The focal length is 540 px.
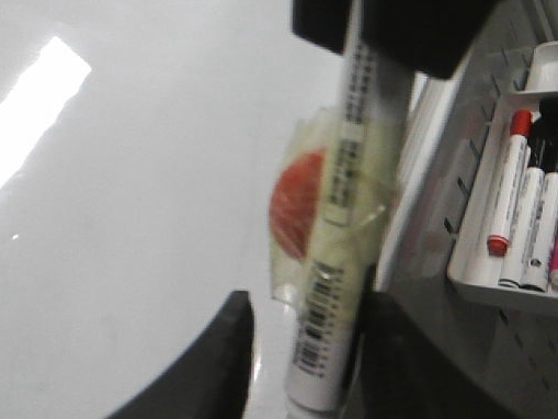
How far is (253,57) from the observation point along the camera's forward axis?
0.293 metres

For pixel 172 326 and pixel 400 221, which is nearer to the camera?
pixel 172 326

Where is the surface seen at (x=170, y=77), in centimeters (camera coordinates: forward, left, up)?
(27.8, 5.6, 6.8)

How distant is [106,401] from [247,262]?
3.03 inches

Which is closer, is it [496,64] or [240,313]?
[240,313]

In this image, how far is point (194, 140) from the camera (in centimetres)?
26.7

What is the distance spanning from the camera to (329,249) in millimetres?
114

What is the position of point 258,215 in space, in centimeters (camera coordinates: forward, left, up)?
(25.7, 1.0, -0.3)

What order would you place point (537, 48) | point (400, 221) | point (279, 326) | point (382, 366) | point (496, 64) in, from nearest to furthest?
point (382, 366) → point (279, 326) → point (400, 221) → point (496, 64) → point (537, 48)

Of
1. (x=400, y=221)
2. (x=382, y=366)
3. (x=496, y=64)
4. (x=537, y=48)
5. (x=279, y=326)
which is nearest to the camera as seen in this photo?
(x=382, y=366)

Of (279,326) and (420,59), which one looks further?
(279,326)

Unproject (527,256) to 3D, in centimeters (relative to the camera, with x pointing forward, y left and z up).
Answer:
(38.3, -17.8, -3.3)

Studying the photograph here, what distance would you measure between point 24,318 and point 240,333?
0.523 ft

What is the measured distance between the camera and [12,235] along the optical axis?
0.234m

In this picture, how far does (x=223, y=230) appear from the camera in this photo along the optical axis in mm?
251

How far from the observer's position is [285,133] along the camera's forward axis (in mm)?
277

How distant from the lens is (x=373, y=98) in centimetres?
10.5

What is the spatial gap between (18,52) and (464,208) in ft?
1.065

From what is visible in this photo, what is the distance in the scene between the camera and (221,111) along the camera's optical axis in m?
0.276

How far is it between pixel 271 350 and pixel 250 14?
185 mm

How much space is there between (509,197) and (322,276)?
351mm

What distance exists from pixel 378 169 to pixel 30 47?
226 mm

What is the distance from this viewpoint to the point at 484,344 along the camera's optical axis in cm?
44.5
